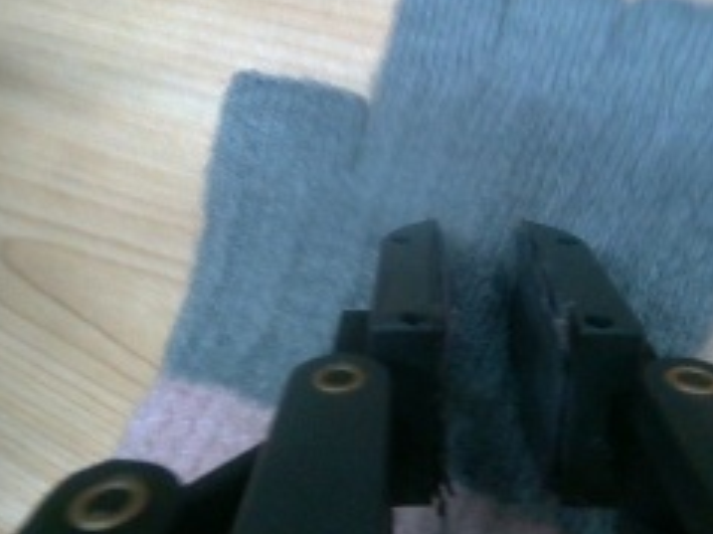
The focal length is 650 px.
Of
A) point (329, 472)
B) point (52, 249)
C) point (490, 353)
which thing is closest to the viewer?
point (329, 472)

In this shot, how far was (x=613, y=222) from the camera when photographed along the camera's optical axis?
96mm

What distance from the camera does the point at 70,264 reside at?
0.144m

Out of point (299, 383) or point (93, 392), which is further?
point (93, 392)

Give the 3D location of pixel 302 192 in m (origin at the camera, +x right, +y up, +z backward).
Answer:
(-0.009, 0.013, -0.113)

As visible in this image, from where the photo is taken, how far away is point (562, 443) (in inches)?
2.88

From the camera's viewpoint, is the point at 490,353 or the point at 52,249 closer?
the point at 490,353

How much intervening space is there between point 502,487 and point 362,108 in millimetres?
72

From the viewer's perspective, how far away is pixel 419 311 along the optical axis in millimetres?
76

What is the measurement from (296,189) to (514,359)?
0.048 metres

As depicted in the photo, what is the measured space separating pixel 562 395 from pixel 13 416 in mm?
110

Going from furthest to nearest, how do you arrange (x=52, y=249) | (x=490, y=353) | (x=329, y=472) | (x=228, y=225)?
1. (x=52, y=249)
2. (x=228, y=225)
3. (x=490, y=353)
4. (x=329, y=472)

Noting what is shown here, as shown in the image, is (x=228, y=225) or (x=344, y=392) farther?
(x=228, y=225)

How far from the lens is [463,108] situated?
11.3 cm

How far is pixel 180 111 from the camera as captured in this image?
154mm

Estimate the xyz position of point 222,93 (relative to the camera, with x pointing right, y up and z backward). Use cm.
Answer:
(-3.1, 4.0, -15.3)

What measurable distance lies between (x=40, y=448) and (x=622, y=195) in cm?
11.5

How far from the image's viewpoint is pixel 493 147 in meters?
0.105

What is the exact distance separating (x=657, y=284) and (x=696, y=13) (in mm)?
51

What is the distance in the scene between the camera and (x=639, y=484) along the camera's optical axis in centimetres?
6.5

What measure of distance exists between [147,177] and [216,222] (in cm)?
2.6

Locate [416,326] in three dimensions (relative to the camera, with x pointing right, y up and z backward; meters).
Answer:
(0.007, -0.007, -0.074)

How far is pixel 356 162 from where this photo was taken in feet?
0.373
